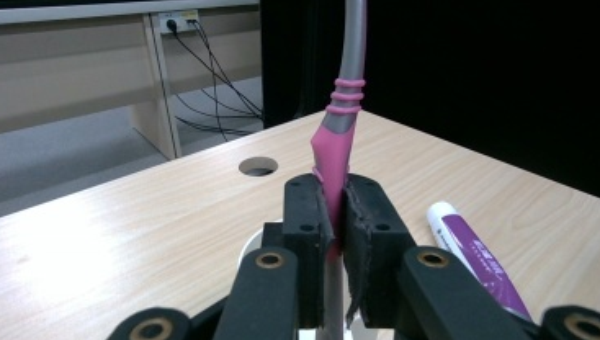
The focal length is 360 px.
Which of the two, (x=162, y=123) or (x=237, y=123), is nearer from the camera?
(x=162, y=123)

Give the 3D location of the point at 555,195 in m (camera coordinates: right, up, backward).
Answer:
(0.299, -0.030, -0.411)

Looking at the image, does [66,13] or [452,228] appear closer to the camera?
[452,228]

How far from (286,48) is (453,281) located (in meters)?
1.360

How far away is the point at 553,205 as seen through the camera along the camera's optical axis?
39.4 centimetres

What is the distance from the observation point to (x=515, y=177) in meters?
0.443

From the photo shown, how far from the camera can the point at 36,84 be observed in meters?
1.251

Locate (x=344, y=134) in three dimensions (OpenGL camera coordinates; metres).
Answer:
(0.012, 0.009, -0.094)

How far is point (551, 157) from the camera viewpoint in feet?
2.350

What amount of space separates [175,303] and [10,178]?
173.6 centimetres

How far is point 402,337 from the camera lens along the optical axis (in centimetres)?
7.3

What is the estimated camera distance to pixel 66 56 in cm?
127.4

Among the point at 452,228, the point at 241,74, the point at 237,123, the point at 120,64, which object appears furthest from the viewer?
the point at 237,123

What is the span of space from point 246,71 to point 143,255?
1599 mm

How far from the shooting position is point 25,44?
46.80 inches

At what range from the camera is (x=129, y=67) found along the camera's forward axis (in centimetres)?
143.1

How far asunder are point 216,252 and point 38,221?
19.2cm

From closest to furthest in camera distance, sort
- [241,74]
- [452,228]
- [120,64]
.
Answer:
[452,228]
[120,64]
[241,74]

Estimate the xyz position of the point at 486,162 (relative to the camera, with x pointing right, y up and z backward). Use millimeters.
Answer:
(250, 10, -475)

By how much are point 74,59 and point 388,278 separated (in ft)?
5.056

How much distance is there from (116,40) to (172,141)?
0.468 m

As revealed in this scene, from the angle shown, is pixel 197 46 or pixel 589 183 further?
pixel 197 46

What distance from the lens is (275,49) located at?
137.9cm
